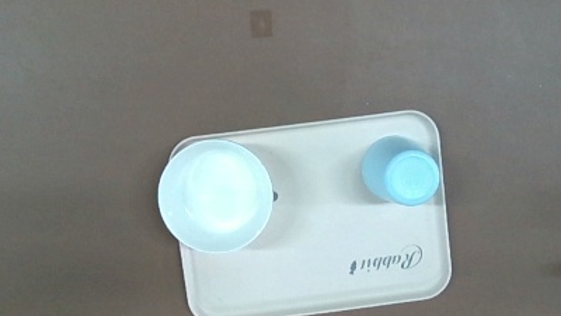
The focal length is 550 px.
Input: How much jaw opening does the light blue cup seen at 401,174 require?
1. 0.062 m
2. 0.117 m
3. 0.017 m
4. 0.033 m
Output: 1
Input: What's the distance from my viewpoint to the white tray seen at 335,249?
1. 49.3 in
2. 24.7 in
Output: 2
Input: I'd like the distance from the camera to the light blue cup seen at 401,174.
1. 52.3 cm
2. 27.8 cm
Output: 1
